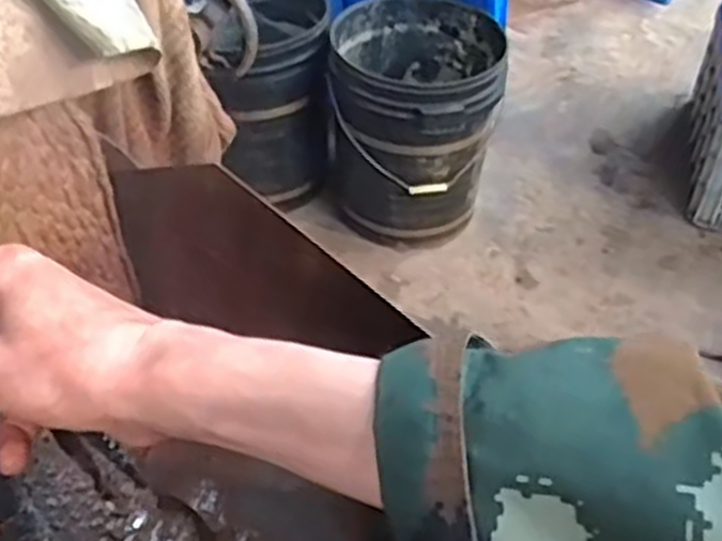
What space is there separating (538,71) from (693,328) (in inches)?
45.53

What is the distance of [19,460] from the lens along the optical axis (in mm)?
360

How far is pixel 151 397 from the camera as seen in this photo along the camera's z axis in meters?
0.32

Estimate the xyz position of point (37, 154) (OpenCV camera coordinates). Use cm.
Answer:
(-19.7, -7.0, 51.8)

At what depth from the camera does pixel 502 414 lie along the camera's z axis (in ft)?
0.97

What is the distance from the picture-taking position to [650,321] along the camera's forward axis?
1.81 m

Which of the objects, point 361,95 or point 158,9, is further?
point 361,95

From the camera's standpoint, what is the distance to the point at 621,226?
2035 mm

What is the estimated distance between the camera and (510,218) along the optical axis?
2.05 metres

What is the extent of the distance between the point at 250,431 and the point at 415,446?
0.214ft

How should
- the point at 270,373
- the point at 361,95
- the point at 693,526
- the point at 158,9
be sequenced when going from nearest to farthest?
the point at 693,526
the point at 270,373
the point at 158,9
the point at 361,95

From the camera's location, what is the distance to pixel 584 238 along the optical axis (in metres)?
2.02

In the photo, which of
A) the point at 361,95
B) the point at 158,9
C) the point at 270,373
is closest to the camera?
the point at 270,373

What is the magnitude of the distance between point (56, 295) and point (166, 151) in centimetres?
39.8

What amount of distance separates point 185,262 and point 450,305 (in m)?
1.24

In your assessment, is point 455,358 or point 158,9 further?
point 158,9

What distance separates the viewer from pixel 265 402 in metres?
0.32

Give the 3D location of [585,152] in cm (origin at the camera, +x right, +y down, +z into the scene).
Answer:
(58.9, -30.9, 225.3)

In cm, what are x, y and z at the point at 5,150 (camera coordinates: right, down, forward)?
(-20.5, -6.9, 49.2)

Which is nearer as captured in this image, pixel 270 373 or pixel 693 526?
pixel 693 526

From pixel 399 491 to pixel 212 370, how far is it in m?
0.08

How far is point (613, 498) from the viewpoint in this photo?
0.27 m

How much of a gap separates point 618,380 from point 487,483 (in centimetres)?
5.9
